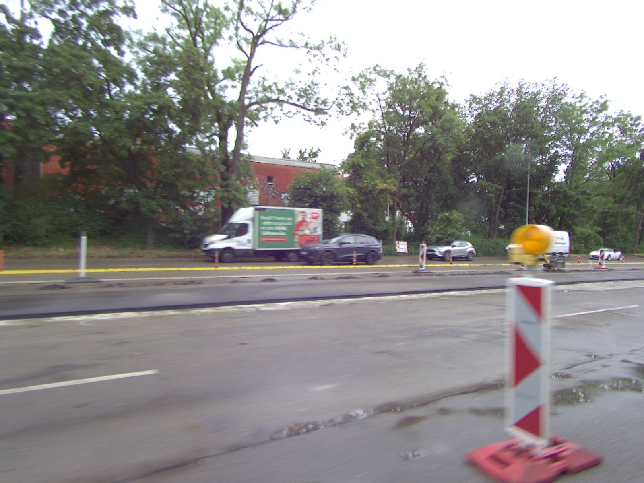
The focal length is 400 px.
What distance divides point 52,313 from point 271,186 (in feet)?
89.3

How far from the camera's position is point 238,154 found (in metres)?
24.5

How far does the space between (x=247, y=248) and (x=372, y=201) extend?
13.2 m

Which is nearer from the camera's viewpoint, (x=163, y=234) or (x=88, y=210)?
(x=88, y=210)

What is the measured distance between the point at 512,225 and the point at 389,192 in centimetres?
1439

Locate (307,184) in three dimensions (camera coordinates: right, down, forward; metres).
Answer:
(-0.97, -3.70, 26.69)

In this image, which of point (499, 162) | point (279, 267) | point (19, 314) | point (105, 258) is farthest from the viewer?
point (499, 162)

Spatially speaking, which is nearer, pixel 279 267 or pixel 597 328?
pixel 597 328

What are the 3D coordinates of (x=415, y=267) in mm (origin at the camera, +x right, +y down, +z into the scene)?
(4258, 1129, 18021)

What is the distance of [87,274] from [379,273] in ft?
31.8

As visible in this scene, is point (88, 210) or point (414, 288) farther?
point (88, 210)

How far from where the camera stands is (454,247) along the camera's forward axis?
1148 inches

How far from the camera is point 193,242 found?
23.5 m

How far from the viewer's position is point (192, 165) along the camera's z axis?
2187 centimetres

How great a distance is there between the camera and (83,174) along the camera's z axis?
2175 cm

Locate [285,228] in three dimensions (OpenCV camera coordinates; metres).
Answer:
(-1.99, -0.70, 21.95)

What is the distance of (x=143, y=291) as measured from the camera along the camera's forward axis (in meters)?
9.13

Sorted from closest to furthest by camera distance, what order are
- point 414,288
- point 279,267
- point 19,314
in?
point 19,314 → point 414,288 → point 279,267

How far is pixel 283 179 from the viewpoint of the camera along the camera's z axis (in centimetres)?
3407

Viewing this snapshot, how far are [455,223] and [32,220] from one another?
28.8 metres

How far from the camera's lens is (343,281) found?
1233cm

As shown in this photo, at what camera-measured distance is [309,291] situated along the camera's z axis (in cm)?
1026

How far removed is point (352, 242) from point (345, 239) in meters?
0.41
